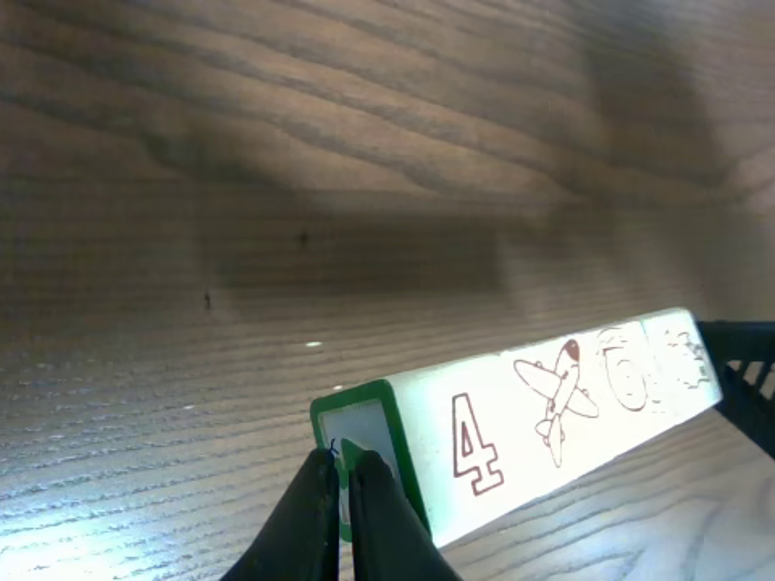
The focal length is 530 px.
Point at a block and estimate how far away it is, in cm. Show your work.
Location: (494, 425)
Edges: (498, 352), (544, 493)
Size in pixels = √((544 - 498)² + (493 - 352)²) = 148 px
Real size ≈ 2.9 cm
Depth = focal length · real size / size in pixels = 530 · 2.9 / 148 = 10.4 cm
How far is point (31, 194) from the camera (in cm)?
13.4
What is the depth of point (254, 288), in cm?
16.5
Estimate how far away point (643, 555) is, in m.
0.274
